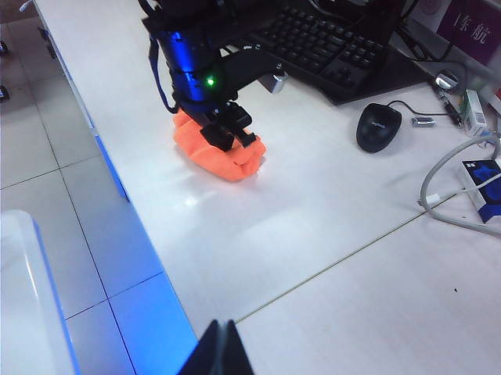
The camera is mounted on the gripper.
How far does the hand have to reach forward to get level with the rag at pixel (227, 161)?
about 36.1 centimetres
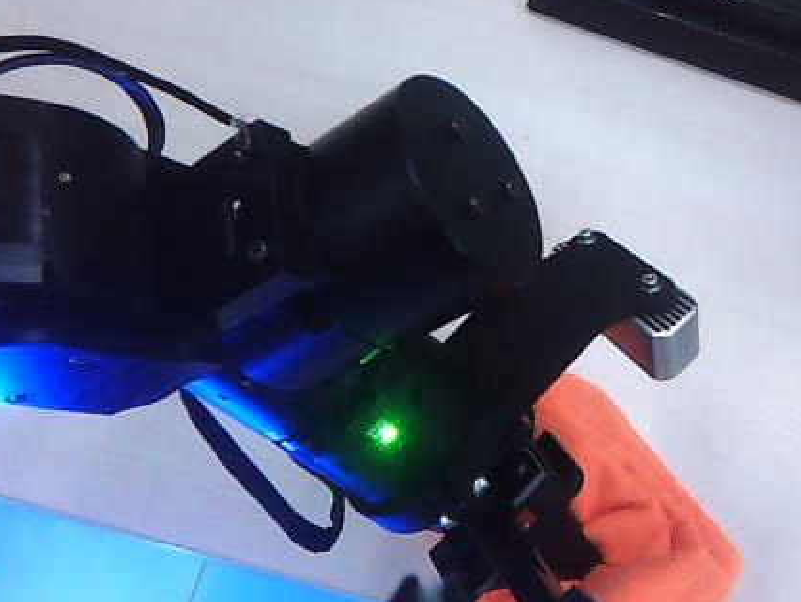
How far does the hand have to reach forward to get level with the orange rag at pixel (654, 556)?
about 16.4 centimetres
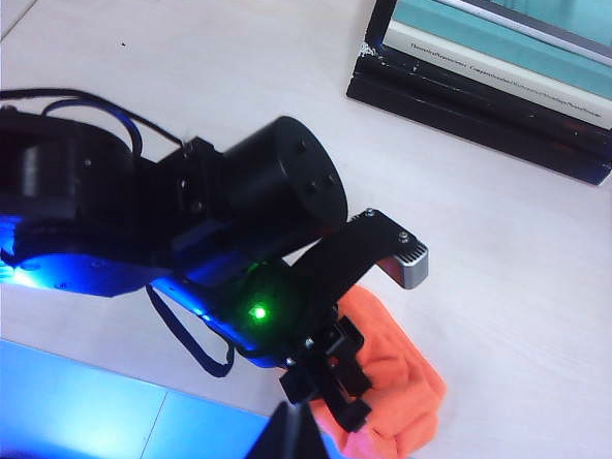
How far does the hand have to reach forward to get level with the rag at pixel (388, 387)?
about 16.2 centimetres
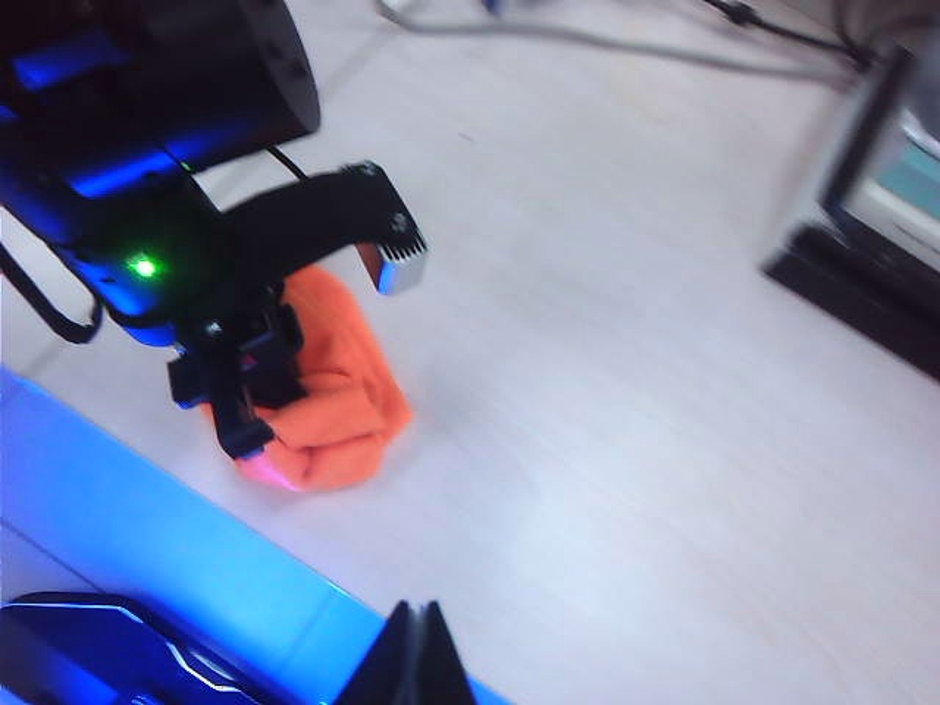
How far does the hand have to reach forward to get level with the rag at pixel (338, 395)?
about 20.6 centimetres
